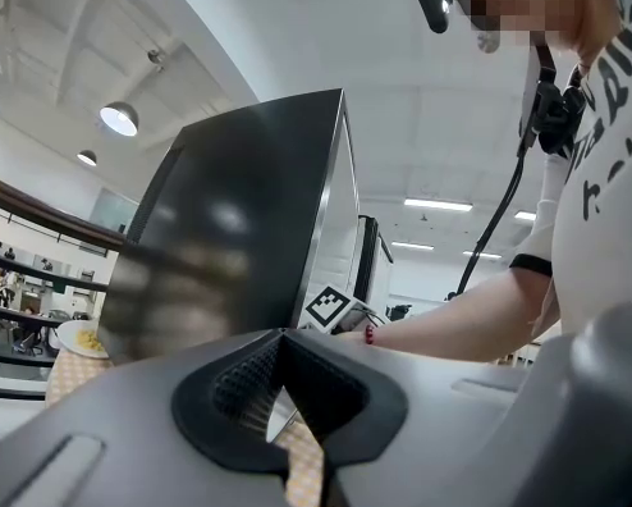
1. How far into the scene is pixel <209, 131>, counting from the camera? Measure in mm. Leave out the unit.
253
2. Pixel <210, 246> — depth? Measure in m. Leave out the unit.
0.181
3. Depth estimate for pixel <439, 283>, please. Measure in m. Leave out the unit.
5.454
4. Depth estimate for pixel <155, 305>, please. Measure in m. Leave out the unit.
0.178
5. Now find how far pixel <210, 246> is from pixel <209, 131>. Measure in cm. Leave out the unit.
22.0
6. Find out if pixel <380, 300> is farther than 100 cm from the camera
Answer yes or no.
no
